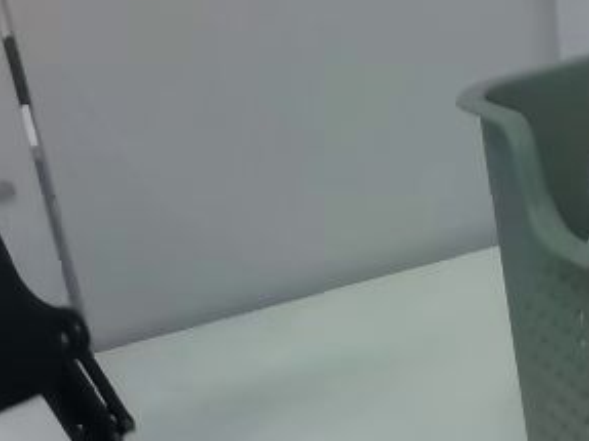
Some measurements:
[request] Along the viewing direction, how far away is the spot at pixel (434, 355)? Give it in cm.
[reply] 72.9 cm
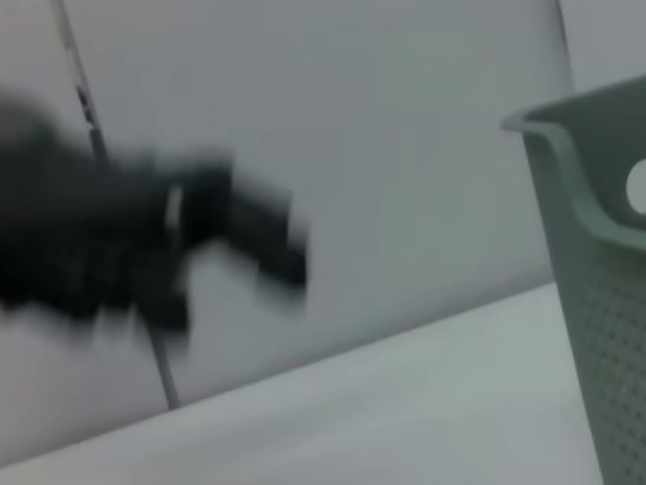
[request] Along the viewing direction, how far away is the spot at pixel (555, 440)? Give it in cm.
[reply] 62.4 cm
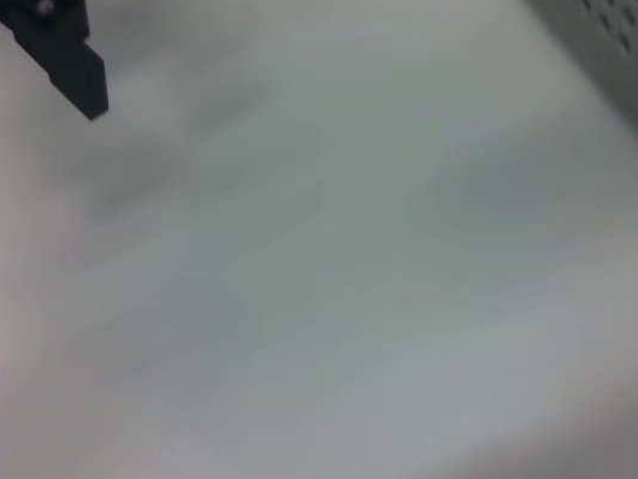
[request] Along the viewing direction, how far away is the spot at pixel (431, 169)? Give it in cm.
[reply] 26.5 cm
